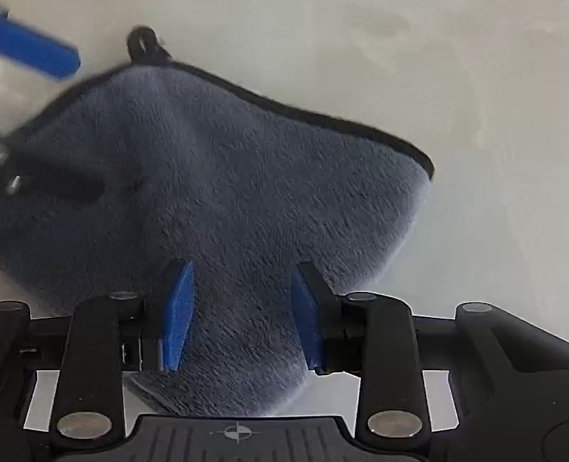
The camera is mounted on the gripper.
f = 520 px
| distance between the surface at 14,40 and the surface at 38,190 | 85 mm. |
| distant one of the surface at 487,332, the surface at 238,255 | The surface at 238,255. |
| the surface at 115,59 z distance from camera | 307 mm. |
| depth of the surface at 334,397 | 187 mm. |
